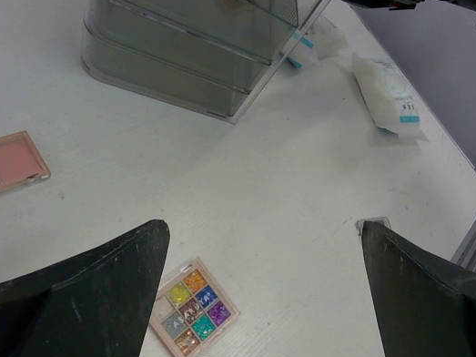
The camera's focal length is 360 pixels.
The glitter palette at (193, 308) sits three hundred thirty-five millimetres from the camera.
Projected onto the approach axis, the distance from the fingertips to the pink palette at (14, 162) comes to one hundred twenty-nine millimetres.
Relative to the gripper, the pink palette at (14, 162) is on the left.
To be in line with the glitter palette at (193, 308), the fingertips should slide seventy-three millimetres to the left.
